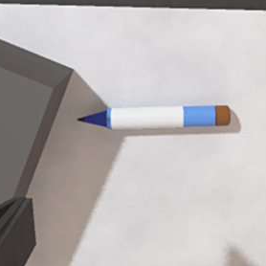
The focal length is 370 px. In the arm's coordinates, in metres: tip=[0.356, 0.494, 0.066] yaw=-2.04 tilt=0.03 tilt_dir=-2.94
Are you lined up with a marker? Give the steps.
Marker: at (161, 117)
Spot straight below the gripper: (166, 112)
Error right in the image: about -0.003 m
Error up in the image: about -0.003 m
Image right, in the arm's axes = (cos(yaw), sin(yaw)) = (cos(-2.04), sin(-2.04)) = (-0.452, -0.892)
Image up, in the arm's axes = (-sin(yaw), cos(yaw)) = (0.892, -0.452)
Move = error right * image right + error up * image up = -0.003 * (-0.452, -0.892) + (-0.003) * (0.892, -0.452) = (-0.001, 0.004) m
New position = tip + move = (0.356, 0.494) + (-0.001, 0.004) = (0.355, 0.498) m
Length of the move = sqrt((-0.001)^2 + 0.004^2) = 0.004 m
Lined up (within 0.02 m)? 0.004 < 0.02, so yes
